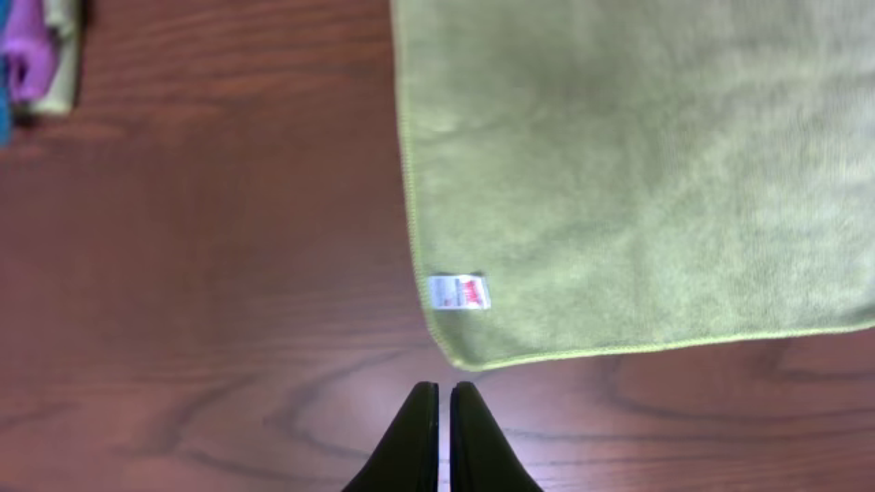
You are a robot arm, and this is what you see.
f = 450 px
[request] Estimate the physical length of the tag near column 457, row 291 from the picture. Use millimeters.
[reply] Roughly 36 millimeters.
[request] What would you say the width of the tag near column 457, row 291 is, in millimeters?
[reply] About 22 millimeters across.
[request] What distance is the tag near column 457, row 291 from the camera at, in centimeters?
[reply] About 28 centimeters from the camera.
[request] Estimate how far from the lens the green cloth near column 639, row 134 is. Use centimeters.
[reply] Around 27 centimeters.
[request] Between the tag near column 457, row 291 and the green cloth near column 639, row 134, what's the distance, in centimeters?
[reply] That's roughly 15 centimeters.
